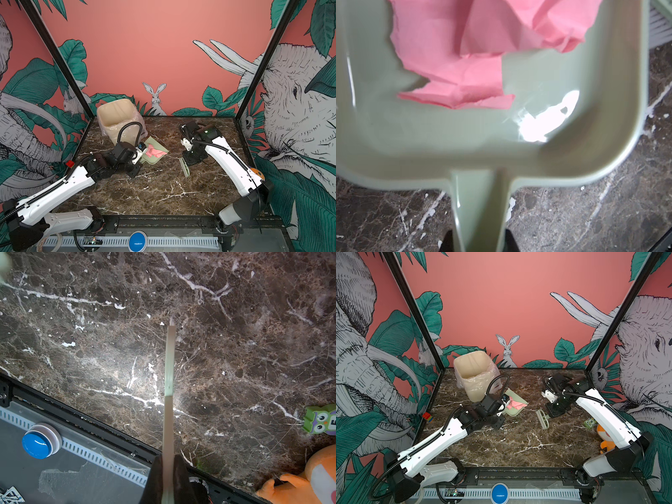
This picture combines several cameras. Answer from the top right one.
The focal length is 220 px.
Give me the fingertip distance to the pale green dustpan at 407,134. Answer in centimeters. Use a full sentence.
The distance separating the pale green dustpan at 407,134 from the fingertips is 5.2 cm.
